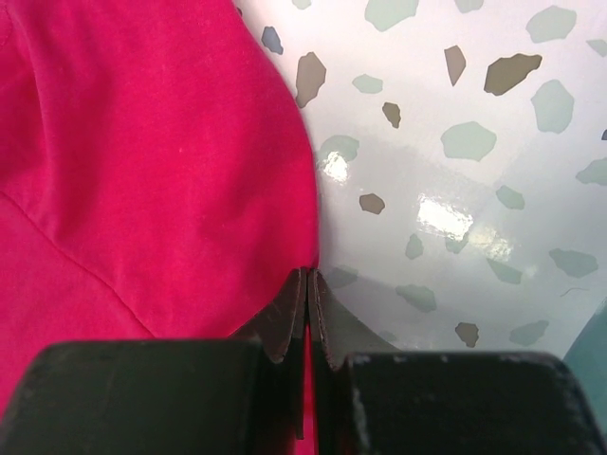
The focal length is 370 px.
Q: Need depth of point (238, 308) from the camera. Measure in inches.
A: 6 inches.
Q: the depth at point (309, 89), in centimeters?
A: 15 centimeters.
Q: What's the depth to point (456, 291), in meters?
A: 0.15 meters.
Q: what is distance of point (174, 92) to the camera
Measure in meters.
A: 0.15 meters.
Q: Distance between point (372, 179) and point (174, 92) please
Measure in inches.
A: 3 inches.
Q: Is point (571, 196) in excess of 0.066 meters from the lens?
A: Yes.
